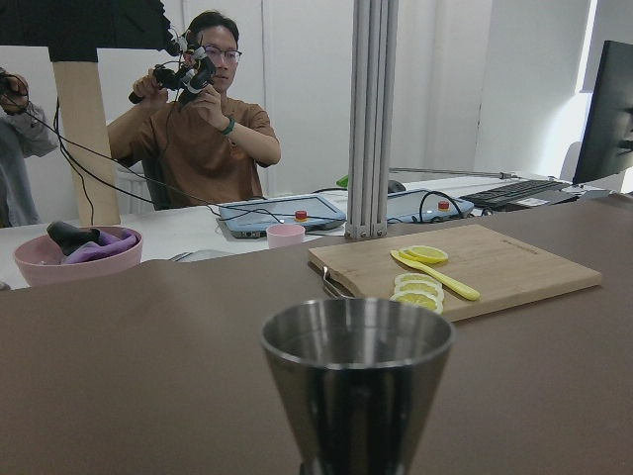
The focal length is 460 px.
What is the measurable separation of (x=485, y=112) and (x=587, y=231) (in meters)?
1.830

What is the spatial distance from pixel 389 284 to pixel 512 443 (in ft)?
0.825

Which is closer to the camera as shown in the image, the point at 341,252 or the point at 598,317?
the point at 598,317

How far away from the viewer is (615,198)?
107.2 cm

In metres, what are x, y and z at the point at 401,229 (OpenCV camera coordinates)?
(0.147, -0.019, 0.807)

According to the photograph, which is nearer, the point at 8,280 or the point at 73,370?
the point at 73,370

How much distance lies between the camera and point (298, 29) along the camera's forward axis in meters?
2.535

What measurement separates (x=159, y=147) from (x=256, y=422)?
4.673ft

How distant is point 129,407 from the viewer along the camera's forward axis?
0.383m

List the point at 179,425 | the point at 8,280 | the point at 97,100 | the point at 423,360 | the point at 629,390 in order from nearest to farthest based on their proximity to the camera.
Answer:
the point at 423,360 < the point at 179,425 < the point at 629,390 < the point at 8,280 < the point at 97,100

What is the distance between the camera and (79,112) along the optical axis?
108.1 centimetres

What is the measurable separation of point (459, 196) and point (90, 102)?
1.071m

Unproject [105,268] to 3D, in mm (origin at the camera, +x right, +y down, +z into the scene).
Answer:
(-326, 44, 708)

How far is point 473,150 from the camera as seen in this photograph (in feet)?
8.389

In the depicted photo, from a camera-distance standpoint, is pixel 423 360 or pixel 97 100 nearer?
pixel 423 360

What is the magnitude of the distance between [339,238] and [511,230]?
32.7 centimetres

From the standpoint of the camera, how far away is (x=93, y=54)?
1.061 m

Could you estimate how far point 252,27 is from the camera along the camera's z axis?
2430mm

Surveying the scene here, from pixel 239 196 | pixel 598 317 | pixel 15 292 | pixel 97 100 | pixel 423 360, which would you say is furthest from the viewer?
pixel 239 196

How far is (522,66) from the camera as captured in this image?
249.8 centimetres

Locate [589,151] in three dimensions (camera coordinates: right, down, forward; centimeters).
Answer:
(63.6, -20.6, 107.0)

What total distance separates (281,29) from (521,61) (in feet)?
4.310

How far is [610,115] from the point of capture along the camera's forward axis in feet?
3.567
